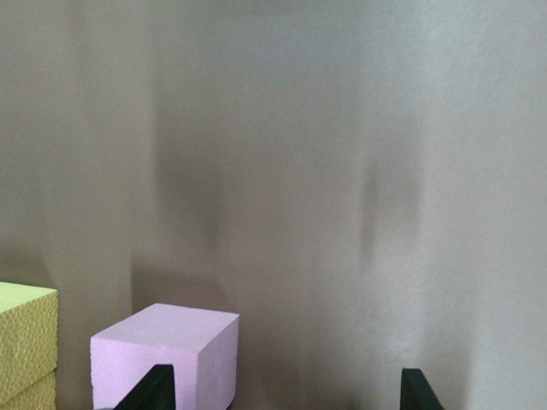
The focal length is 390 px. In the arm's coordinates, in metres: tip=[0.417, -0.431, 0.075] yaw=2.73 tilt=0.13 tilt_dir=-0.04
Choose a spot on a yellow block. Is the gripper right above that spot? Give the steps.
Yellow block: at (24, 310)
Spot straight below the gripper: (312, 322)
Error right in the picture ≈ -0.179 m
Error up in the picture ≈ 0.012 m
Picture right, in the arm's axes = (cos(yaw), sin(yaw)) = (cos(2.73), sin(2.73)) = (-0.916, 0.400)
Picture up, in the arm's axes = (-sin(yaw), cos(yaw)) = (-0.400, -0.916)
Move = error right · picture right + error up · picture up = -0.179 · (-0.916, 0.400) + 0.012 · (-0.400, -0.916) = (0.159, -0.083) m
Goal = tip + move = (0.417, -0.431) + (0.159, -0.083) = (0.576, -0.514) m
Distance to move = √(0.159² + (-0.083)²) = 0.179 m
Lined up (within 0.02 m)? 0.179 ≥ 0.02, so no
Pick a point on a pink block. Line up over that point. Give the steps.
Pink block: at (194, 340)
Spot straight below the gripper: (312, 322)
Error right in the picture ≈ -0.058 m
Error up in the picture ≈ 0.004 m
Picture right, in the arm's axes = (cos(yaw), sin(yaw)) = (cos(2.73), sin(2.73)) = (-0.916, 0.400)
Picture up, in the arm's axes = (-sin(yaw), cos(yaw)) = (-0.400, -0.916)
Move = error right · picture right + error up · picture up = -0.058 · (-0.916, 0.400) + 0.004 · (-0.400, -0.916) = (0.052, -0.027) m
Goal = tip + move = (0.417, -0.431) + (0.052, -0.027) = (0.469, -0.458) m
Distance to move = √(0.052² + (-0.027)²) = 0.059 m
Lined up before the move (within 0.02 m)? 0.059 ≥ 0.02, so no
